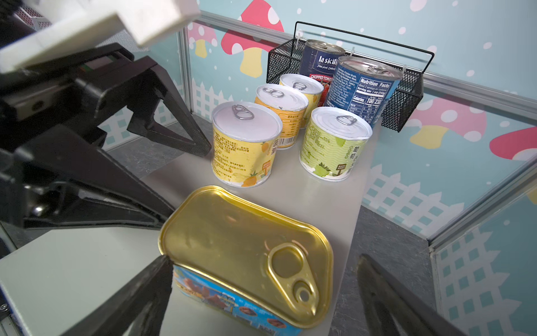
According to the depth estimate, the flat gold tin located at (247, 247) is 11.3cm from the camera.
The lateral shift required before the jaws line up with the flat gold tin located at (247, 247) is 0.9cm to the left.
